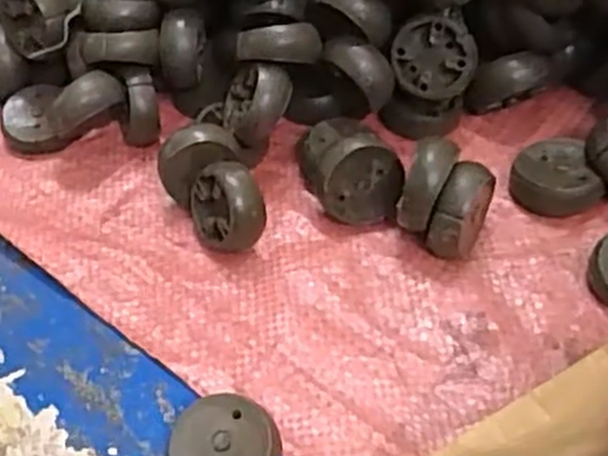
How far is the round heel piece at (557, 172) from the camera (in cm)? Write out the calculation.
Opposite edges: (509, 186), (605, 186)
Real size ≈ 5.7 cm
Size in the image = 605 − 509 = 96 px
Focal length ≈ 800 px
Distance from the camera = focal length × real size / size in the image = 800 × 5.7 / 96 = 47.5 cm
